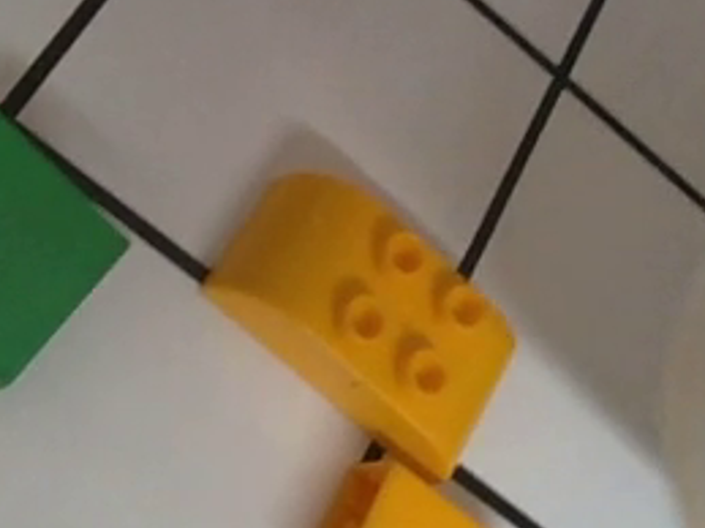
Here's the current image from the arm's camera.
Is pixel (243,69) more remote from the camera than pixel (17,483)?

Yep

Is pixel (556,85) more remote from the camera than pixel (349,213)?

Yep

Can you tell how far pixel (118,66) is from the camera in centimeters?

21.0cm

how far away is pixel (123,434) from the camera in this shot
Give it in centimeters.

19.6cm

